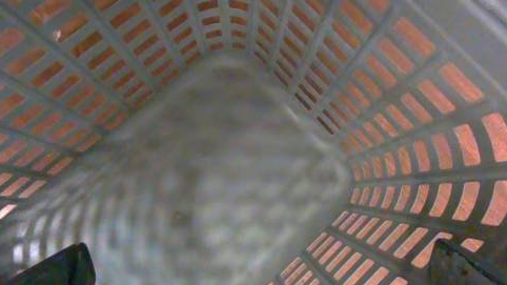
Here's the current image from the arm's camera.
From the end effector fingertips to the grey basket at (243, 139) it is 297 mm.
